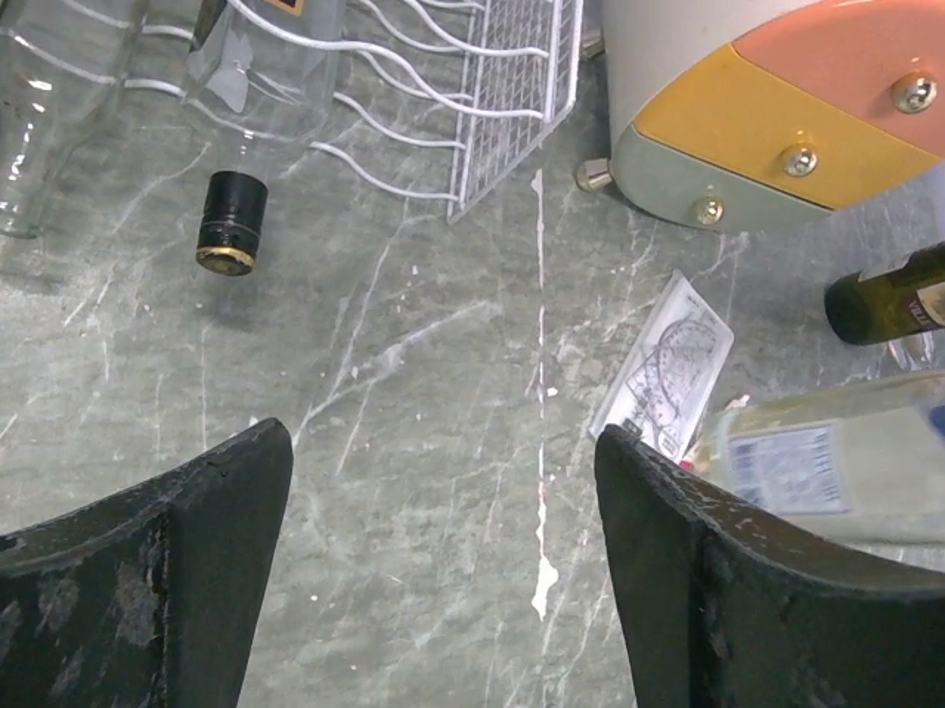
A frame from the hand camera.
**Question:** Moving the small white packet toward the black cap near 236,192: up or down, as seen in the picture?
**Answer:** up

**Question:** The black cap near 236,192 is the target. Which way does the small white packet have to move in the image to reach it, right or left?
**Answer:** left

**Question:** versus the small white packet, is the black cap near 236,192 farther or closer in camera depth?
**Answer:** closer

